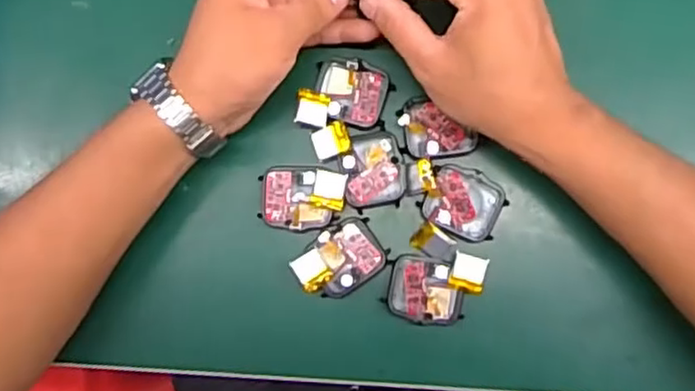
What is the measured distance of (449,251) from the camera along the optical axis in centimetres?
39.1

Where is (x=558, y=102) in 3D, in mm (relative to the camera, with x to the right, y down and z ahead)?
(108, -47, 334)

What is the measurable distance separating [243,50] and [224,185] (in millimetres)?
99

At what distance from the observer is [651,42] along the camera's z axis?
40.7 centimetres

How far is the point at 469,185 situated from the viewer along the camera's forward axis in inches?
15.47

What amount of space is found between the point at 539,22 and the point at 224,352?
26.6cm

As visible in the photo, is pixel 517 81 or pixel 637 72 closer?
pixel 517 81

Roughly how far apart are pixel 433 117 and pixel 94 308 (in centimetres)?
23.3

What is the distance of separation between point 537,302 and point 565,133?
0.12m

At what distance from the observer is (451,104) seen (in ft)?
1.12

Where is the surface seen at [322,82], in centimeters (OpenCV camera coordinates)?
(-1.5, -6.9, 40.1)

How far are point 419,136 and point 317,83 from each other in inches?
2.73

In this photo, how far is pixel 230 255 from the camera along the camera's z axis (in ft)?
1.34

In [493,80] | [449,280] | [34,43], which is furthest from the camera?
[34,43]

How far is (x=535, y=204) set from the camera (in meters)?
0.39

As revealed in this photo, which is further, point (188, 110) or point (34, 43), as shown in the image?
point (34, 43)

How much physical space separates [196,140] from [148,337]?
13.5 cm

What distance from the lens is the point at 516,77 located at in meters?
0.33

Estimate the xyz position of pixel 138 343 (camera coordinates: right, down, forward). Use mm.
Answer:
(-129, 91, 404)

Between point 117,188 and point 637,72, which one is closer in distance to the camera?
point 117,188

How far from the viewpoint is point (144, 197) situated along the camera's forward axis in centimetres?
36.1

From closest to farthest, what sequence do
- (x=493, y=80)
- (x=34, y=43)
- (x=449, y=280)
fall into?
(x=493, y=80) < (x=449, y=280) < (x=34, y=43)

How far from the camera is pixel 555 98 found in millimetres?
334
